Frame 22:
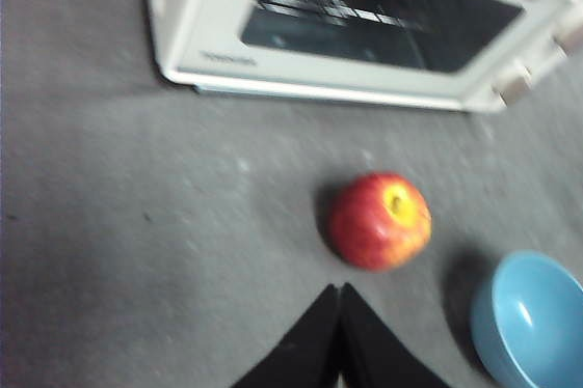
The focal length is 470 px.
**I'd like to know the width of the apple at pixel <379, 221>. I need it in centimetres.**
~7.8 cm

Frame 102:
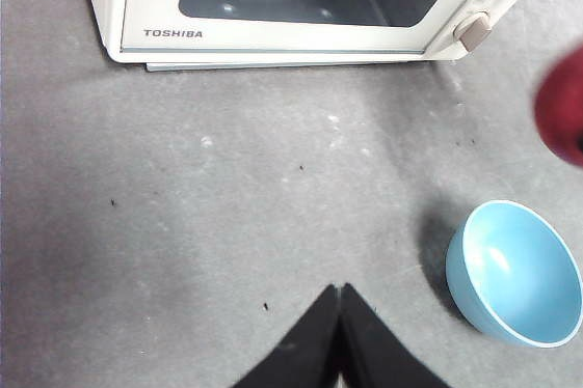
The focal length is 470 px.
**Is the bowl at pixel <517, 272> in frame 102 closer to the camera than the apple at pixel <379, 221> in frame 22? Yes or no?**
no

